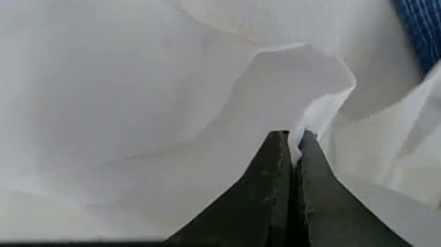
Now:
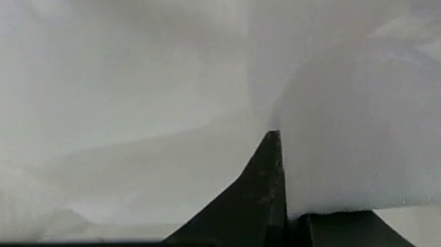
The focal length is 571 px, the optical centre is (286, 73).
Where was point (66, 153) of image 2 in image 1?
out of view
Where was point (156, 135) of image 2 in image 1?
out of view
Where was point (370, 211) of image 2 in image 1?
on the gripper
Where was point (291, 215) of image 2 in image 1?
on the gripper
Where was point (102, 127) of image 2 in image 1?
out of view
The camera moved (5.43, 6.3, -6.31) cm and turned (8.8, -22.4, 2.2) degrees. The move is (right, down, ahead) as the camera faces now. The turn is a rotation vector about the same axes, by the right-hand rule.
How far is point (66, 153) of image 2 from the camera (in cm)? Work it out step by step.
Match in image 1: out of view, so can't triangulate
Depth by eye ~ 23.8 cm
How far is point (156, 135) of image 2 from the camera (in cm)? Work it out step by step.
Match in image 1: out of view, so can't triangulate
Depth by eye ~ 25.3 cm
